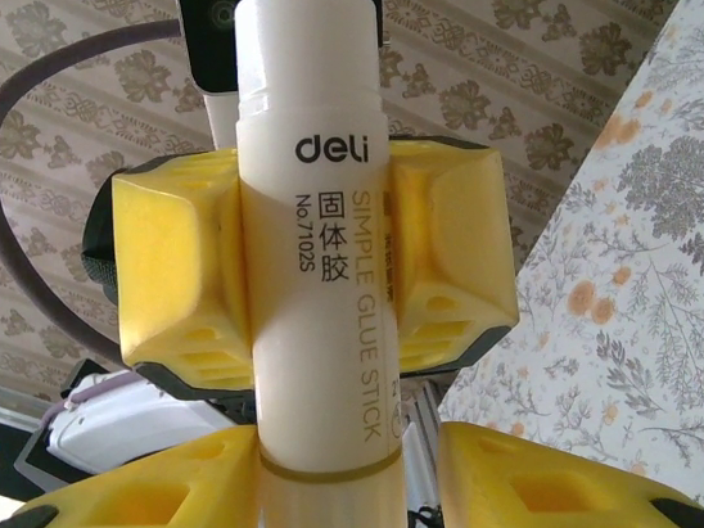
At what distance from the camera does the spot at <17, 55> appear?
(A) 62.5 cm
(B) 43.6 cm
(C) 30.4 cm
A

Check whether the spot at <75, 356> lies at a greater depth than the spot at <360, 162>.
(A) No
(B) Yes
B

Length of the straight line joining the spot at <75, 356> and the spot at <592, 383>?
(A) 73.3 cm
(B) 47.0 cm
A

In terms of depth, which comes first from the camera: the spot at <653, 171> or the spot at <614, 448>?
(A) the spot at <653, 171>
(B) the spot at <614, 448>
B

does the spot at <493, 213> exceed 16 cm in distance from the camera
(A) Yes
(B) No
B

